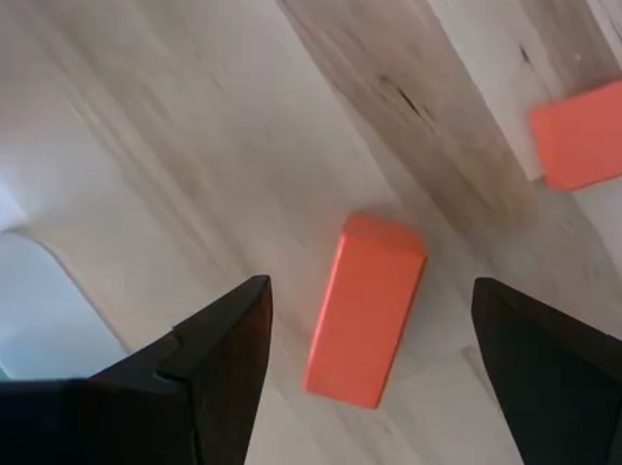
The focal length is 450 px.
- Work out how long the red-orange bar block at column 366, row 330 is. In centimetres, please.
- 6 centimetres
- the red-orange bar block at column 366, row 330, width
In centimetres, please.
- 3 centimetres
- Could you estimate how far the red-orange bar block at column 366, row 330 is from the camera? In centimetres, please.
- 15 centimetres
